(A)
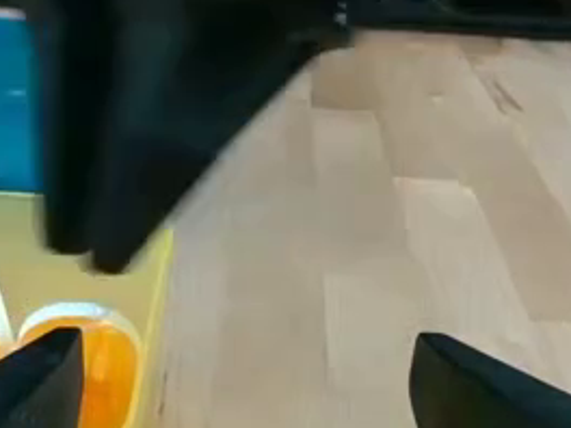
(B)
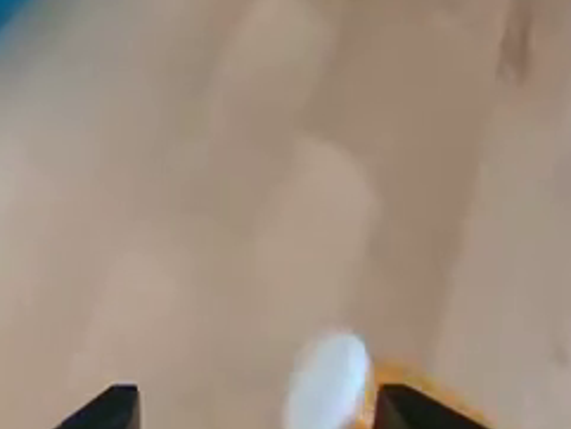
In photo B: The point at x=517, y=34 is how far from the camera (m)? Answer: 0.518
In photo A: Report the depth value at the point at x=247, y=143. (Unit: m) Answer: 0.480
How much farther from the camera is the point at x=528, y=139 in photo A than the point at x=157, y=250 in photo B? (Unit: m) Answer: 0.220
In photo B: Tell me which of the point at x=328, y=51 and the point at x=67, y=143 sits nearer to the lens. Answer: point at x=67, y=143
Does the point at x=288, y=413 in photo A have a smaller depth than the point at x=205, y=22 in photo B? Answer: yep
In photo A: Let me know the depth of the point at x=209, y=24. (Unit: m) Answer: 0.153
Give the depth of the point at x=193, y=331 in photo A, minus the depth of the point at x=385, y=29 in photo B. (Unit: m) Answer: -0.146
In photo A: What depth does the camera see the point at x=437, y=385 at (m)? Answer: 0.100
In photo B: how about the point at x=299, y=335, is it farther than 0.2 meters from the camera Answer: yep
